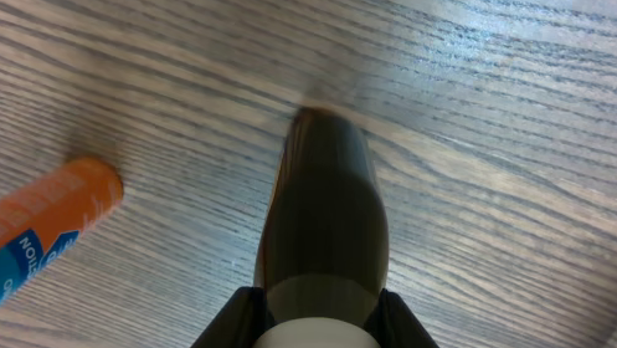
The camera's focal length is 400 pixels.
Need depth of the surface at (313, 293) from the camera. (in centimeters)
8.1 cm

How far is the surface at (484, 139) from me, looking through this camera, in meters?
0.150 m

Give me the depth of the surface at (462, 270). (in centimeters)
17.2 cm

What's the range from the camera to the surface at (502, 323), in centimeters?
17.9 cm

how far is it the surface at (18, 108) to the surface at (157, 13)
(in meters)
0.077 m

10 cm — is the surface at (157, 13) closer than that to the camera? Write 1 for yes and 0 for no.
0

